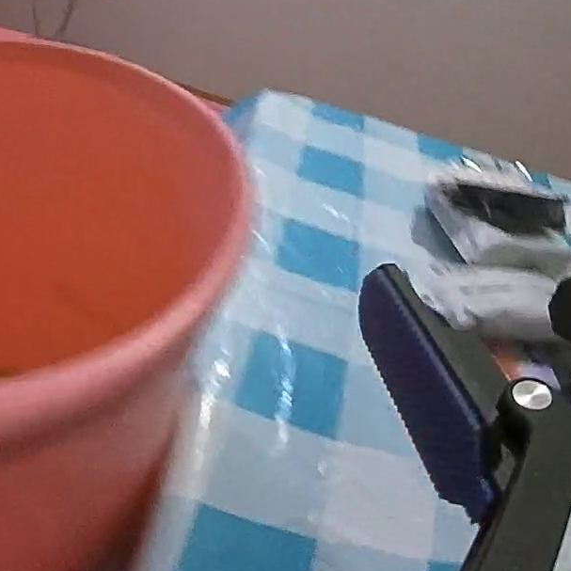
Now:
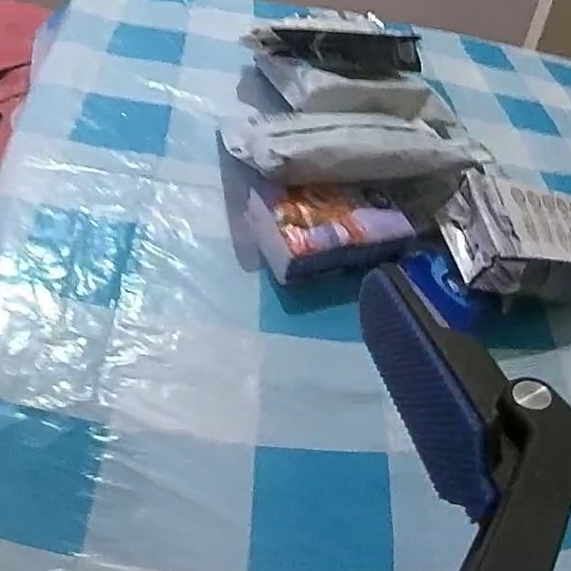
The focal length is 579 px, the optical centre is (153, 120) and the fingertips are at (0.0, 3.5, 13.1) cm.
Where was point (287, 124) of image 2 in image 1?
[468, 279]
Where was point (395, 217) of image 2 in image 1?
[547, 372]
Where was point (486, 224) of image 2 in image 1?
out of view
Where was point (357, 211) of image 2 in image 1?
[521, 364]
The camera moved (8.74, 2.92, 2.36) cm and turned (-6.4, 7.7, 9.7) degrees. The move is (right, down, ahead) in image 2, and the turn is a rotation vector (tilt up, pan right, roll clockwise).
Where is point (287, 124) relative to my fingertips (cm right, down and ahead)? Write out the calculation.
Same point in image 1: (468, 279)
Lens distortion: too large to triangulate
Depth by eye ≈ 32.4 cm
Right of the camera = (x - centre x) * depth / focal length = (287 - 153) * 32.4 / 579 = 7.5 cm
Down from the camera = (y - centre y) * depth / focal length = (124 - 120) * 32.4 / 579 = 0.2 cm
Offset = (right, down, depth) - fingertips = (7.5, 0.2, 32.4) - (0.0, 3.5, 13.1) = (7.5, -3.3, 19.3) cm
Between the fingers? no
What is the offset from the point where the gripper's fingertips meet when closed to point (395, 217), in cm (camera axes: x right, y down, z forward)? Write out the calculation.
Same point in image 1: (547, 372)
Lens distortion: too large to triangulate
Depth by eye ≈ 27.2 cm
Right of the camera ≈ 12.3 cm
Down from the camera ≈ 4.9 cm
Offset = (right, down, depth) - fingertips = (12.3, 4.9, 27.2) - (0.0, 3.5, 13.1) = (12.3, 1.4, 14.1) cm
Between the fingers? no
